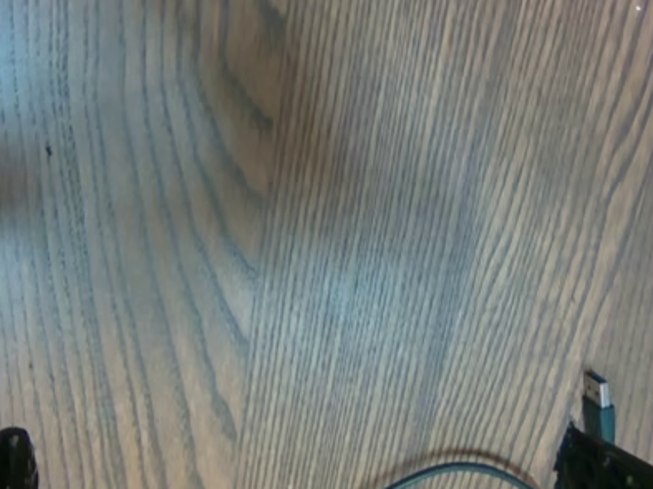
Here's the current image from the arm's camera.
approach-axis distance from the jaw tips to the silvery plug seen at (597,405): 0.133m
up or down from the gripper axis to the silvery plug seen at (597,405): down
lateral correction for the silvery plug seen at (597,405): right
